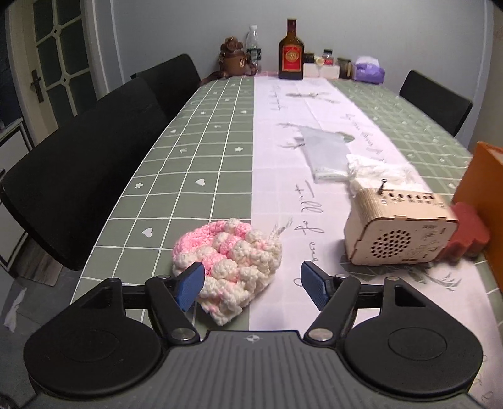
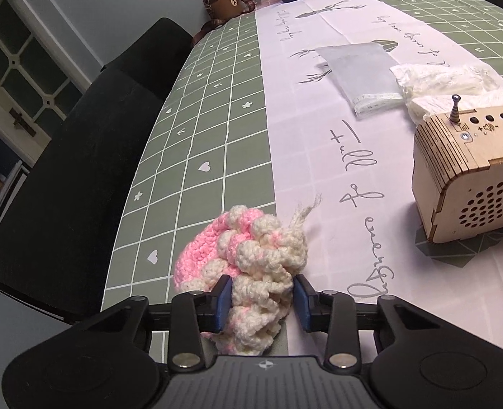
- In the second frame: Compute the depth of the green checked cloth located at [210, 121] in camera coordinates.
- The green checked cloth located at [210, 121] lies at roughly 13.2in from the camera.
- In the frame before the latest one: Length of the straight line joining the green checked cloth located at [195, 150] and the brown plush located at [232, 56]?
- Taking depth into account, the green checked cloth located at [195, 150] and the brown plush located at [232, 56] are 25.5in apart.
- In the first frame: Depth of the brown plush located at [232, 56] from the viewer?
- The z-distance from the camera to the brown plush located at [232, 56] is 31.2in.
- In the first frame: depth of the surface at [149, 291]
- The distance from the camera to the surface at [149, 291] is 3.4in.
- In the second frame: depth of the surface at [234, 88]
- The estimated depth of the surface at [234, 88] from the camera is 14.5in.
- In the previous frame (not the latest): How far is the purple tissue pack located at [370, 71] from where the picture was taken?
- Relative to the camera, the purple tissue pack located at [370, 71] sits at a depth of 31.8in.
